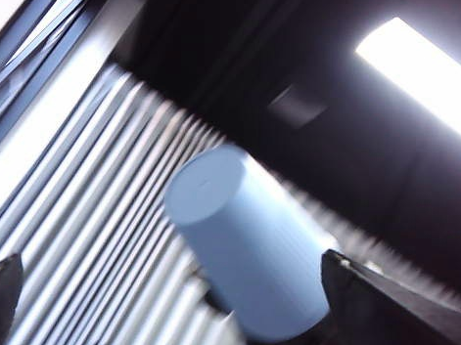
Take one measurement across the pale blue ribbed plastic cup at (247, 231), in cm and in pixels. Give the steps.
Physical size ≈ 11.8 cm
Edge pixels: (193, 159), (316, 322)
Size in the image = √((316 − 193)² + (322 − 159)²) = 204 px
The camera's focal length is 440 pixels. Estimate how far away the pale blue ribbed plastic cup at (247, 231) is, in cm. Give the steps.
Distance from the camera = focal length × physical size ÷ size in the image = 440 × 11.8 ÷ 204 = 25.5 cm
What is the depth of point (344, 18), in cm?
247.7
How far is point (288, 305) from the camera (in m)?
0.238
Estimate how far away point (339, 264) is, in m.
0.122
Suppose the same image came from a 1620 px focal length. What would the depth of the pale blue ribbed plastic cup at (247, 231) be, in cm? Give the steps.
Distance from the camera = focal length × physical size ÷ size in the image = 1620 × 11.8 ÷ 204 = 93.7 cm
